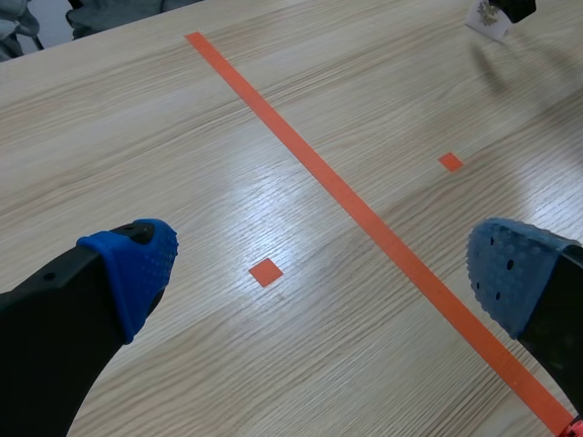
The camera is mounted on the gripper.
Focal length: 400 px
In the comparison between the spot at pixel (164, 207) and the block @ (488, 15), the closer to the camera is the spot at pixel (164, 207).
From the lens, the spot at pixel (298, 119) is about 415 millimetres away.
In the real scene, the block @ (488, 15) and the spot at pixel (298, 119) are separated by 298 millimetres, point to point.
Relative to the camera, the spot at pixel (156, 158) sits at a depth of 379 millimetres.
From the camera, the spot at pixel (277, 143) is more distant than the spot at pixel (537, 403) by 122 millimetres.
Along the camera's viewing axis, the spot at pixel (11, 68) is 440 millimetres out.
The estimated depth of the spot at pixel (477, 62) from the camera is 481 millimetres.
